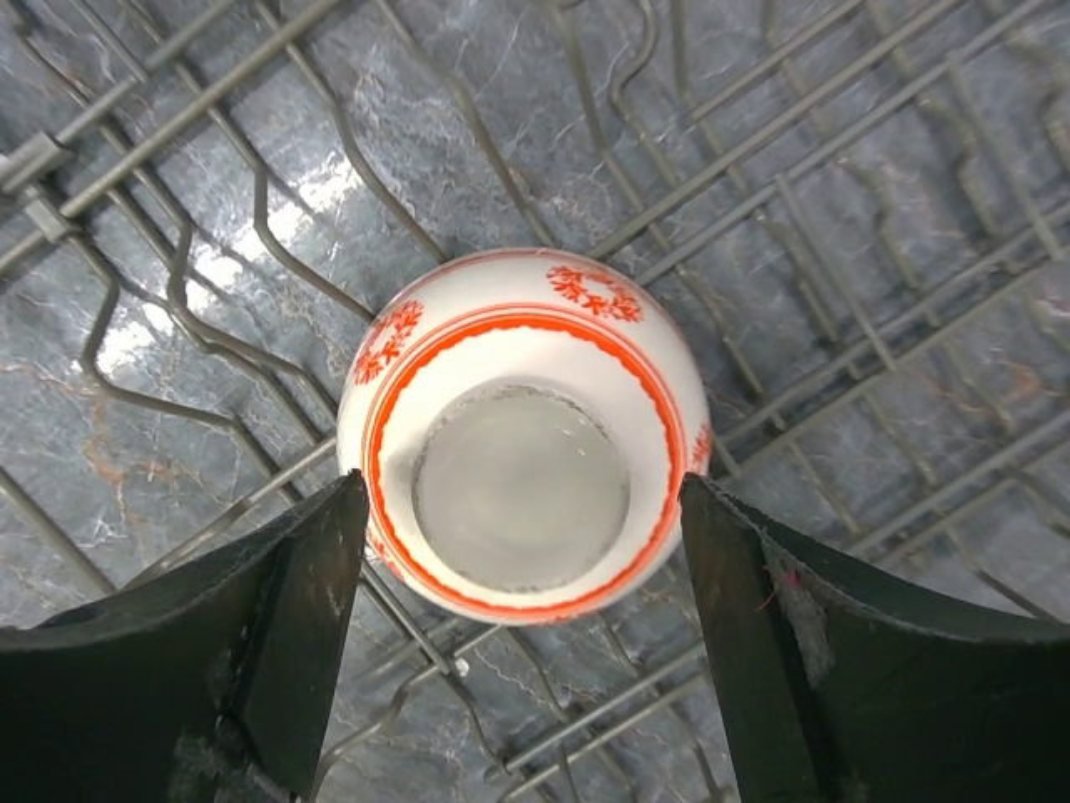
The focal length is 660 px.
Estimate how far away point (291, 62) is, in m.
0.19
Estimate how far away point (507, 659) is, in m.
0.23
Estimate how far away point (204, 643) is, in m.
0.07
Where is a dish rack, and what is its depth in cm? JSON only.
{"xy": [830, 179], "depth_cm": 20.2}
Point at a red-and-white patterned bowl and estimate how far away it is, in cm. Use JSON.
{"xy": [525, 417], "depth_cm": 14.3}
